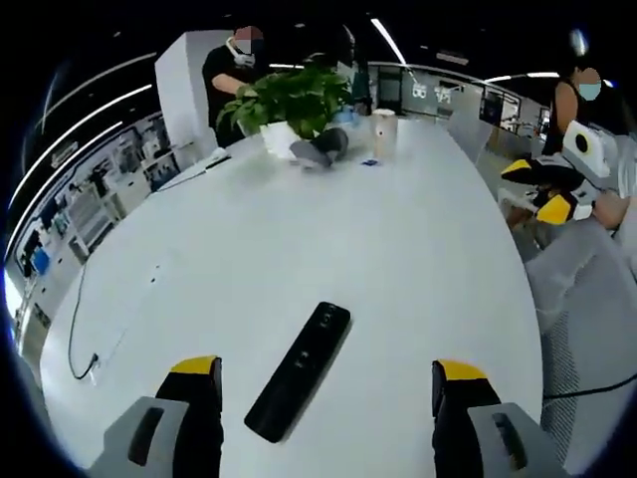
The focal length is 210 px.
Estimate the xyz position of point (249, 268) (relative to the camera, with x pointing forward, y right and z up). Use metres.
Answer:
(0.280, -0.114, -0.015)

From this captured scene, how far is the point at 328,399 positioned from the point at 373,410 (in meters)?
0.042

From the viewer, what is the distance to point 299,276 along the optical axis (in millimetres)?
263

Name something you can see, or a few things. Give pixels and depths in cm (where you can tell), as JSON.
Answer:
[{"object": "pale cup", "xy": [384, 127], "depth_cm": 47.0}, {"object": "black remote", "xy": [299, 370], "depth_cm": 16.9}, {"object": "white counter", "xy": [299, 229], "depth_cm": 33.1}, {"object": "potted plant", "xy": [294, 100], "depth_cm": 40.9}, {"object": "dark cable", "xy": [95, 358]}]

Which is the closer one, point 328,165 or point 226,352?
point 226,352

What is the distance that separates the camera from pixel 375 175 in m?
0.459

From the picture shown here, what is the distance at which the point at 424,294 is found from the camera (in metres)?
0.229

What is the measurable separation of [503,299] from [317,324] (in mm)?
242

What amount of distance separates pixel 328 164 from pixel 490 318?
467 mm

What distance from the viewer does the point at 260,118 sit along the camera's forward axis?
1.386 feet

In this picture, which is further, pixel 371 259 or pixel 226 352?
pixel 371 259

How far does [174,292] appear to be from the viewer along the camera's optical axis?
10.05 inches

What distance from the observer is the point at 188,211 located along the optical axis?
1.414 feet

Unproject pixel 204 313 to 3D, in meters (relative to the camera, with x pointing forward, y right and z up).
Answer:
(0.229, -0.162, -0.071)

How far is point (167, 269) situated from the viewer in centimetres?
29.2

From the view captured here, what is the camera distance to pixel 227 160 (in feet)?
2.289

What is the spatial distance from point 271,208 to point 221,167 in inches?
17.67

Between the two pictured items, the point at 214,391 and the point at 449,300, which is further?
the point at 449,300
